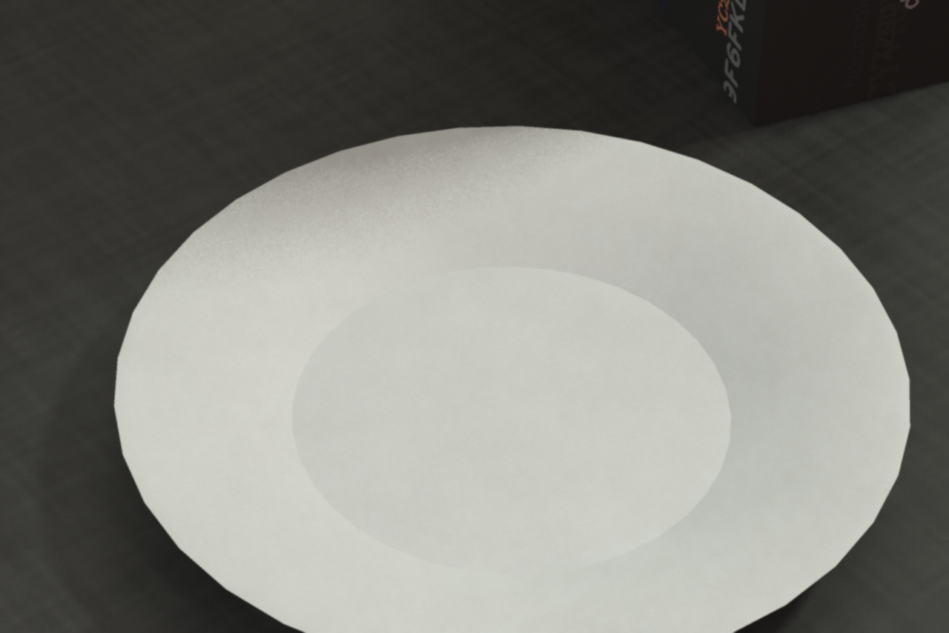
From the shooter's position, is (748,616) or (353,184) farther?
(353,184)

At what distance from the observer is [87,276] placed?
1.823ft

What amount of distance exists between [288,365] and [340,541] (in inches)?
2.14

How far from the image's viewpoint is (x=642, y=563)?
0.482 metres

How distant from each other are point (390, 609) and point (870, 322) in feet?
0.416

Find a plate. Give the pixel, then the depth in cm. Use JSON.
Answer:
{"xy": [512, 391], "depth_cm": 52.3}

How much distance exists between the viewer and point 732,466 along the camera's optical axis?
0.505 m

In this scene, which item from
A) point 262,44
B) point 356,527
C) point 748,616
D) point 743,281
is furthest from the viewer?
point 262,44

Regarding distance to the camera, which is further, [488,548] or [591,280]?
[591,280]

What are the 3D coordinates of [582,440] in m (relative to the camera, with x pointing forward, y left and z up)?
(0.512, -0.022, -0.026)

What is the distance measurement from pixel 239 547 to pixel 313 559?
0.015 meters

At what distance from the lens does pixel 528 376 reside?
0.526 meters

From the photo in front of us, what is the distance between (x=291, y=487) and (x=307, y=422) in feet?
0.071

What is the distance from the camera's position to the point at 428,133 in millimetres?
569

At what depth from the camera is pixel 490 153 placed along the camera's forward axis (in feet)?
1.857

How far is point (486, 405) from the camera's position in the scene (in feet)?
1.704

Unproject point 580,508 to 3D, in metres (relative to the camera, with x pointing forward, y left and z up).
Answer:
(0.497, -0.021, -0.039)

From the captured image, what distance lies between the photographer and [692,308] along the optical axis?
1.771ft
